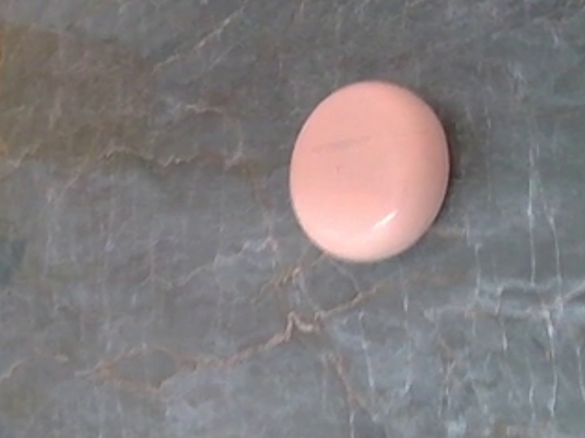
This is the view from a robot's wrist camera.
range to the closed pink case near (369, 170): 19.3 cm.
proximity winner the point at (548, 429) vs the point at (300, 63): The point at (548, 429).
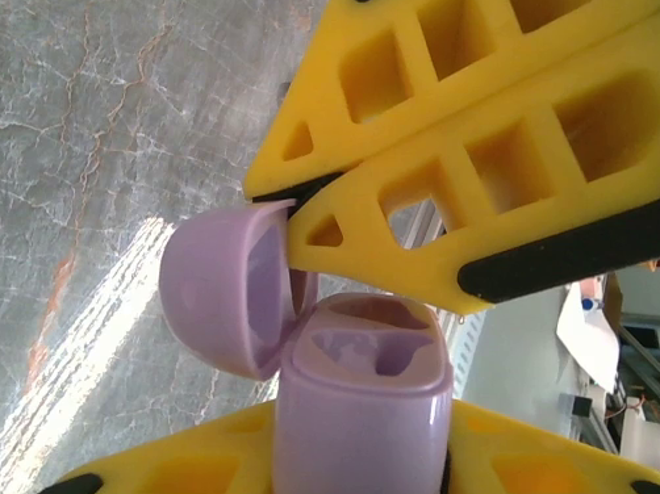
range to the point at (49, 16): 19.5 cm.
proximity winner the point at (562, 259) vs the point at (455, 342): The point at (562, 259).
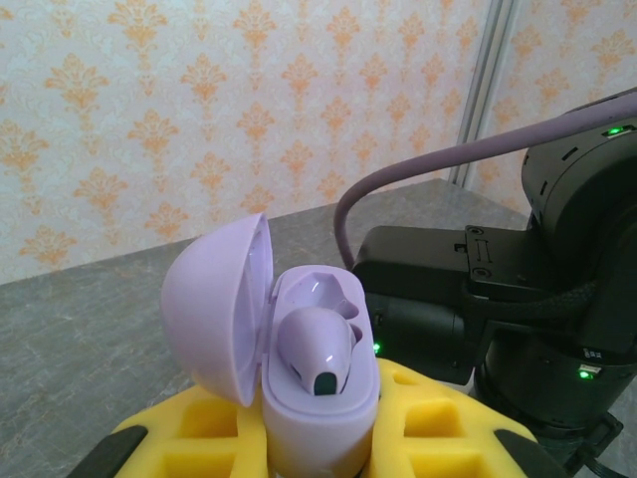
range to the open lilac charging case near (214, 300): 6.4 cm.
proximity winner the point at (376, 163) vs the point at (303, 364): The point at (303, 364).
